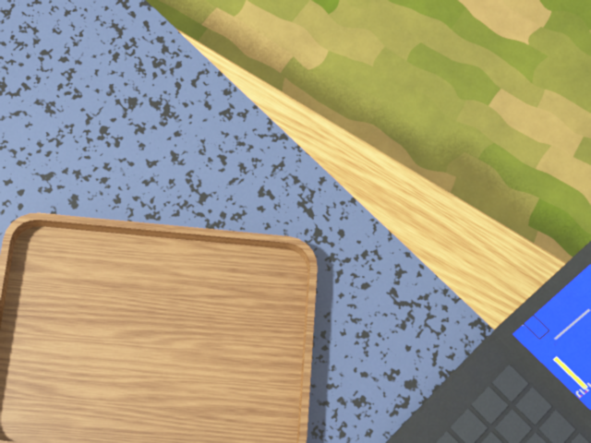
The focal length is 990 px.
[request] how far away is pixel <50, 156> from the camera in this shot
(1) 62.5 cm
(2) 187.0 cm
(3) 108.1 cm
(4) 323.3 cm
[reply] 1
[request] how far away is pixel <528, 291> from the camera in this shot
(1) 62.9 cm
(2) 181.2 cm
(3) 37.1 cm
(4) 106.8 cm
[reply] 1
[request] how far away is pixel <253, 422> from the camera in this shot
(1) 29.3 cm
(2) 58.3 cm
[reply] 2
